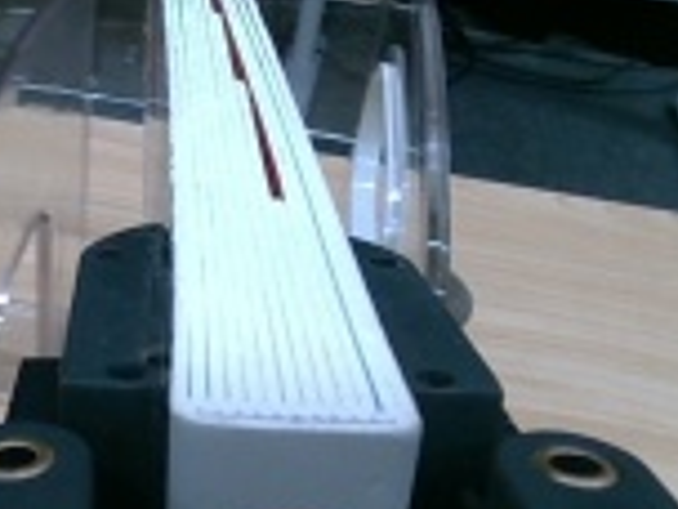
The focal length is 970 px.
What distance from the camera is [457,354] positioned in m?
0.086

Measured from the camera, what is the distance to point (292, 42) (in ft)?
0.798

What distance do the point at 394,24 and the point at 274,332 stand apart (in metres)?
0.158

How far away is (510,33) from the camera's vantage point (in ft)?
6.916

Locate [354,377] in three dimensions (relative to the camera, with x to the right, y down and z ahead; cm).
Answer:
(0.1, 0.9, 7.4)

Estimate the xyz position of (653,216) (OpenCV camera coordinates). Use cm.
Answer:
(12.6, -1.5, 43.0)

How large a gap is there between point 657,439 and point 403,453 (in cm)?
27.4

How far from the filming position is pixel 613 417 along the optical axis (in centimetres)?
33.0

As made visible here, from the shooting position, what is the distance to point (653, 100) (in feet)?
6.552

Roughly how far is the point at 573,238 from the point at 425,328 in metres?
0.330

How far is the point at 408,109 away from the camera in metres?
0.194

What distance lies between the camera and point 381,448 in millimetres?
71

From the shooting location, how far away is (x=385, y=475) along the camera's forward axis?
0.236 feet

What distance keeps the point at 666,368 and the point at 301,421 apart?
1.011ft

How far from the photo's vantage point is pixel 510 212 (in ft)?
1.364

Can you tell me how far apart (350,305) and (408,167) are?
99 mm

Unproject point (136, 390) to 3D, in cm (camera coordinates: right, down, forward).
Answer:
(-1.6, 1.1, 7.7)
